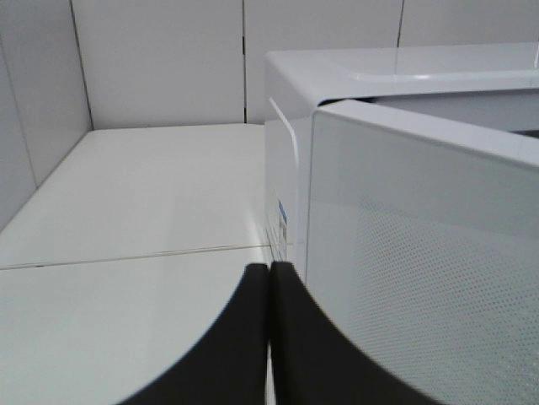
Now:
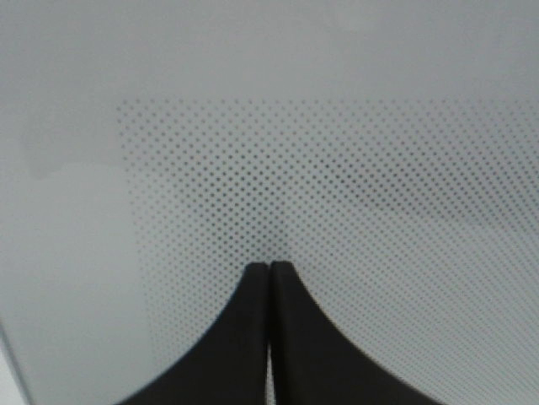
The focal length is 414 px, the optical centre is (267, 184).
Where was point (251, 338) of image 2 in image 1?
on the gripper
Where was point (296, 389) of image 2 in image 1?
on the gripper
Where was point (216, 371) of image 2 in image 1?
on the gripper
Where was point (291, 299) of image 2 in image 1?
on the gripper
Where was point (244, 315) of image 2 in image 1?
on the gripper
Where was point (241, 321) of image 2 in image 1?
on the gripper
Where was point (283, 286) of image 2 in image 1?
on the gripper
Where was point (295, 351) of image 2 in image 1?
on the gripper
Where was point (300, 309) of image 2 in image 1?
on the gripper
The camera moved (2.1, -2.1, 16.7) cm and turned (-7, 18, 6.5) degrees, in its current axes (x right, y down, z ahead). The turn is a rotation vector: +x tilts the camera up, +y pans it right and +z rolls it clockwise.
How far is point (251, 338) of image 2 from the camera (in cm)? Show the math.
Match in image 1: it moves with the camera, so can't triangulate
Estimated depth ≈ 7.9 cm
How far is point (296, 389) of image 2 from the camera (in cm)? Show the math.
Match in image 1: it moves with the camera, so can't triangulate
Estimated depth ≈ 6.2 cm
